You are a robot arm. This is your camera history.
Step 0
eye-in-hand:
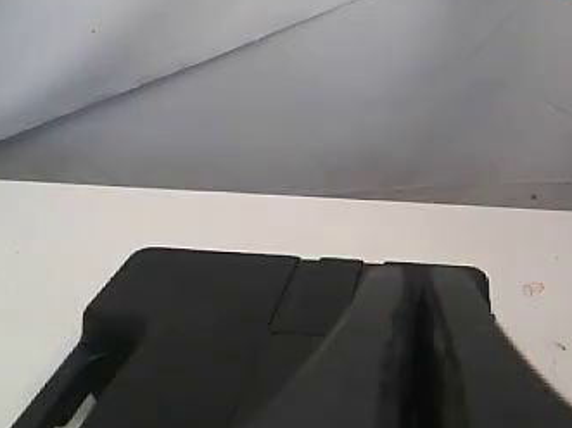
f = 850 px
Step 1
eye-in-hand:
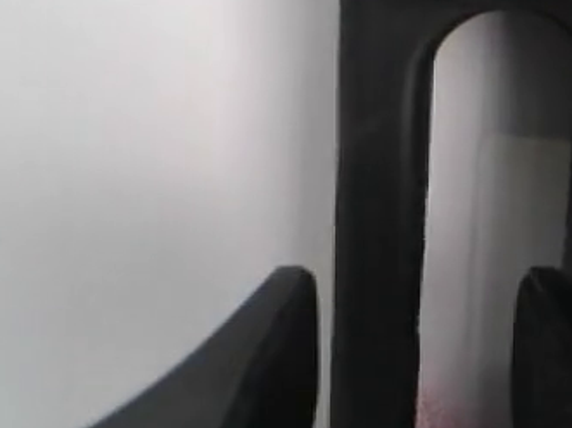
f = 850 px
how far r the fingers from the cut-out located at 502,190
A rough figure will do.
Around 0.05 m.
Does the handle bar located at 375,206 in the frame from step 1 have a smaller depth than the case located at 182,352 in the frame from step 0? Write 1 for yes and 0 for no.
1
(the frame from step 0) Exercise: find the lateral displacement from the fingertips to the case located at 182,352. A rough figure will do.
Left 0.11 m.
